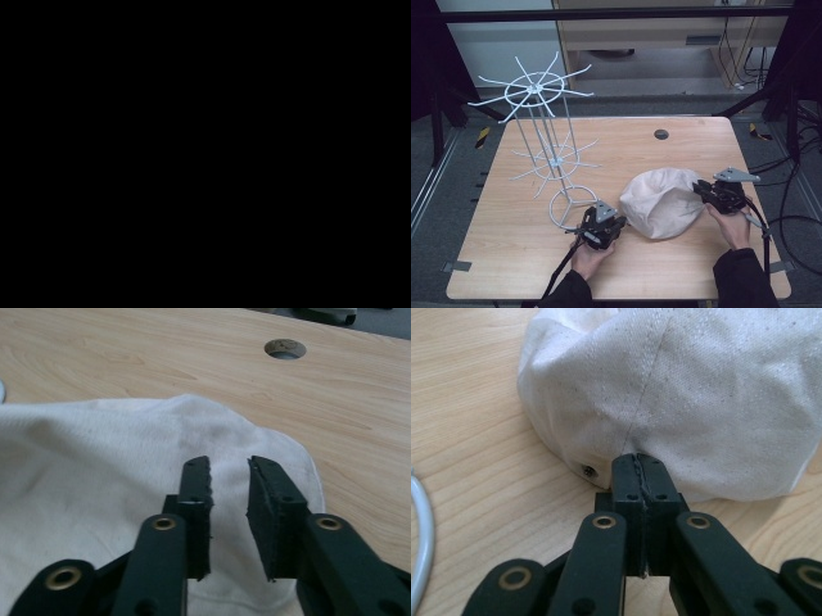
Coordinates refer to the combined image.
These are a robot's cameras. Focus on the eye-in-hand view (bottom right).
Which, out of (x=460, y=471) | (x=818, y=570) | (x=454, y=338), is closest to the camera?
(x=818, y=570)

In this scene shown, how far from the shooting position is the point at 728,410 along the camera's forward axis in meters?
0.11

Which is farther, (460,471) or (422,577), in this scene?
(460,471)

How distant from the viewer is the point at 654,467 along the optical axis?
0.311ft

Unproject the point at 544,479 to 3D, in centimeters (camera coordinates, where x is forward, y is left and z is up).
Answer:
(14.5, 3.7, -0.9)

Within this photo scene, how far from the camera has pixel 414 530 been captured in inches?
4.75

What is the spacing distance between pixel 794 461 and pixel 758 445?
0.02 meters

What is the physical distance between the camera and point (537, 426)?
0.15 metres

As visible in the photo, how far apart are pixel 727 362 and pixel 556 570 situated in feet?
0.30

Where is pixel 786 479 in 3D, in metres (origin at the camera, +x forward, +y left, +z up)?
(0.135, -0.081, -0.008)

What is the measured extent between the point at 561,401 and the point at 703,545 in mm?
66

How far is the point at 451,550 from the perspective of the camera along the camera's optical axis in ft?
0.39

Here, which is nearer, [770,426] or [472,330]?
[770,426]

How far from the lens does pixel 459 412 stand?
16.2 centimetres

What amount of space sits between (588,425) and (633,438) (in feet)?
0.06

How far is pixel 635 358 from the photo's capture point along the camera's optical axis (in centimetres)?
8.7

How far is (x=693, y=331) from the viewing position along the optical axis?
3.96 inches
